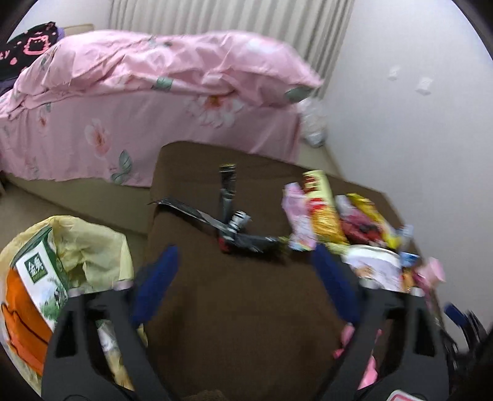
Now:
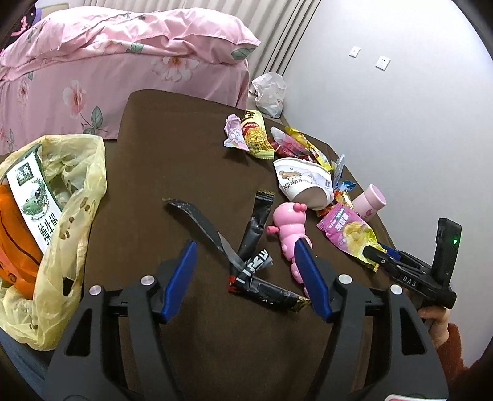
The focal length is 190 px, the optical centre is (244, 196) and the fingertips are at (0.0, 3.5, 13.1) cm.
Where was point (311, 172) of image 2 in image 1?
[381, 262]
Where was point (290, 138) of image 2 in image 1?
[357, 211]
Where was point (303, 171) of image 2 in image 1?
[375, 264]
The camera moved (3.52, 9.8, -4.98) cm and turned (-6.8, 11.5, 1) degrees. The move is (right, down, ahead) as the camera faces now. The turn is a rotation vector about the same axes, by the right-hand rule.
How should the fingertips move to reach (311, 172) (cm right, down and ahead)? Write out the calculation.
Match in image 1: (381, 262)
Lens distortion: too large to triangulate
Depth by eye ≈ 28.4 cm
Right of the camera ≈ 10.5 cm
Down from the camera ≈ -3.9 cm
From the fingertips = (right, down, depth) - fingertips = (10.5, -3.9, 28.4) - (0.0, 3.5, 13.1) = (10.5, -7.4, 15.3) cm
Between the fingers? no
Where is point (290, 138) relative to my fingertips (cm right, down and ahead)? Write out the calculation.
Match in image 1: (357, 211)
Lens distortion: too large to triangulate
Depth by eye ≈ 33.2 cm
Right of the camera ≈ 8.6 cm
Down from the camera ≈ -10.8 cm
From the fingertips = (right, down, depth) - fingertips = (8.6, -10.8, 33.2) - (0.0, 3.5, 13.1) = (8.6, -14.3, 20.1) cm
Between the fingers? no
